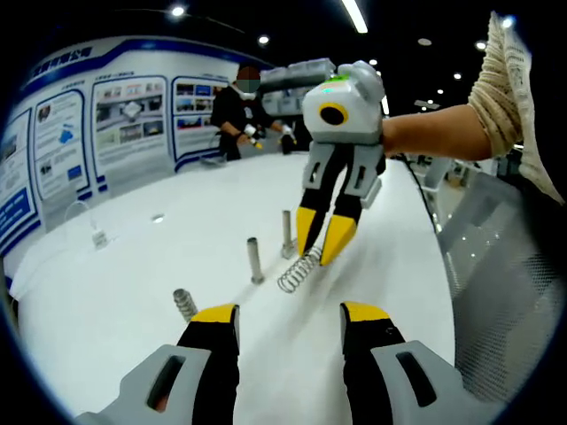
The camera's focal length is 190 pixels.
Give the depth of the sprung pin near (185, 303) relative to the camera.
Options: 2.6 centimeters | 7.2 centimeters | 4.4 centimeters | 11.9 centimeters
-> 11.9 centimeters
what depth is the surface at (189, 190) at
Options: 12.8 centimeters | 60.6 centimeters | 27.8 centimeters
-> 60.6 centimeters
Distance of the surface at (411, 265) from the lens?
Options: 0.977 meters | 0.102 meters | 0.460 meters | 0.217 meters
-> 0.217 meters
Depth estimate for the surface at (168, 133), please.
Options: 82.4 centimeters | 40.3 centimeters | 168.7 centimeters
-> 168.7 centimeters
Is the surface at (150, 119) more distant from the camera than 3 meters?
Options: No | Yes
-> No
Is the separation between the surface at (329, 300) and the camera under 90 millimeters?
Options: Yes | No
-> No
